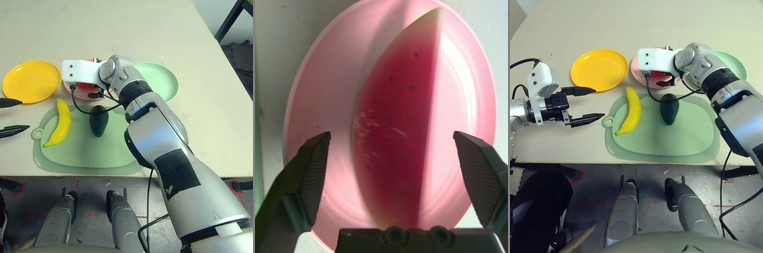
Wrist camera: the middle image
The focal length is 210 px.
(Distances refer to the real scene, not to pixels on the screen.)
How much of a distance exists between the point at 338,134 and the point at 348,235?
0.083 meters

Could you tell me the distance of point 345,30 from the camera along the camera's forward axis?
13.5 cm

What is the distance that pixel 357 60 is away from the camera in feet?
0.466

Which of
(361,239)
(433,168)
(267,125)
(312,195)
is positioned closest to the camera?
(361,239)

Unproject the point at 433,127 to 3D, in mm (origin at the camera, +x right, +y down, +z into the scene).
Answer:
(45, 1, 182)

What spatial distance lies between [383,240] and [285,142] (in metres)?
0.086

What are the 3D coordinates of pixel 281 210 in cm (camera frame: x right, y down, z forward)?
(-3.4, 2.9, 7.0)

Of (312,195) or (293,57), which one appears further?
(293,57)

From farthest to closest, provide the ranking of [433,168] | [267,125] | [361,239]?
[433,168]
[267,125]
[361,239]

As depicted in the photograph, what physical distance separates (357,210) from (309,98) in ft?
0.292

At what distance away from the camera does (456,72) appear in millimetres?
189

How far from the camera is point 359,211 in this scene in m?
0.156

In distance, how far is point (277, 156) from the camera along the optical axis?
0.401ft

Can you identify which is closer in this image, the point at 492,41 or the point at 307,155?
the point at 307,155

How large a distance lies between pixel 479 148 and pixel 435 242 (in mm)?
55

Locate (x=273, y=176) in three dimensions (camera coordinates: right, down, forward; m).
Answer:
(-0.065, 0.030, 0.122)

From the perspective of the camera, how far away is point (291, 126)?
0.123 meters

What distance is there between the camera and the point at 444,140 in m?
0.190

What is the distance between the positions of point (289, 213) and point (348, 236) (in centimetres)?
2.6

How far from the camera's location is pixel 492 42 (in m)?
0.218

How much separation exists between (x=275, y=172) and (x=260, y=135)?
0.080ft

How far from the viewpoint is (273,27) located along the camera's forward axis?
0.112 metres

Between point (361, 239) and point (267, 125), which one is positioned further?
point (267, 125)
